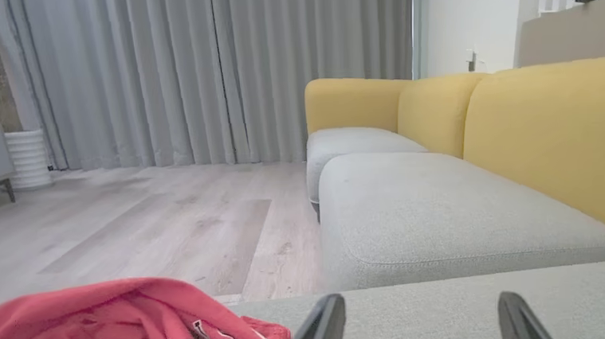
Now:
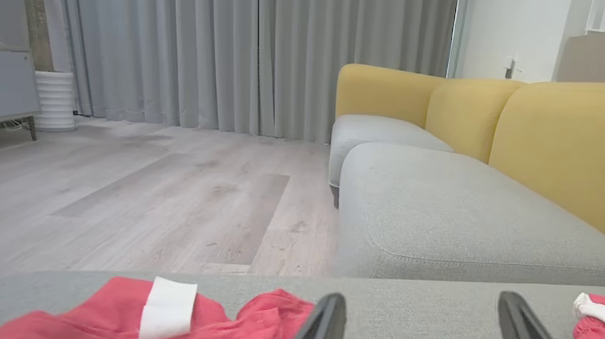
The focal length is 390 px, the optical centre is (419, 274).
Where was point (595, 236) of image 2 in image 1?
[571, 215]
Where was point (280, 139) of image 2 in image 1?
[257, 164]
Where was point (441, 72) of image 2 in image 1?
[407, 75]
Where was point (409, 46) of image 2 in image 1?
[371, 54]
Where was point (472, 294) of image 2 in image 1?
[447, 291]
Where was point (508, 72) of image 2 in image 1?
[471, 65]
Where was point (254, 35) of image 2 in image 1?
[216, 65]
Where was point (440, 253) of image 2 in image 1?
[417, 255]
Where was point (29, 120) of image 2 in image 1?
[5, 182]
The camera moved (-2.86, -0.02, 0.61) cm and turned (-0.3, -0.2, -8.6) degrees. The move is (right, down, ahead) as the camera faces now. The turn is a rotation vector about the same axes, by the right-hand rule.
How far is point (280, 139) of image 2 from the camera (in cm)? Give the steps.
Same point in image 1: (257, 164)
Lens distortion: small
With the camera's turn undone = (257, 164) rotated by (0.3, 0.2, 8.6) degrees = (277, 139)
Shift in x = 277 − 280 = -3 px, too small to triangulate
Estimated depth ≈ 326.3 cm
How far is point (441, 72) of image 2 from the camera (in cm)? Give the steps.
Same point in image 1: (407, 75)
Lens distortion: small
With the camera's turn undone = (407, 75) rotated by (0.3, 0.2, 8.6) degrees = (438, 73)
Shift in x = 438 − 441 = -3 px, too small to triangulate
Estimated depth ≈ 339.3 cm
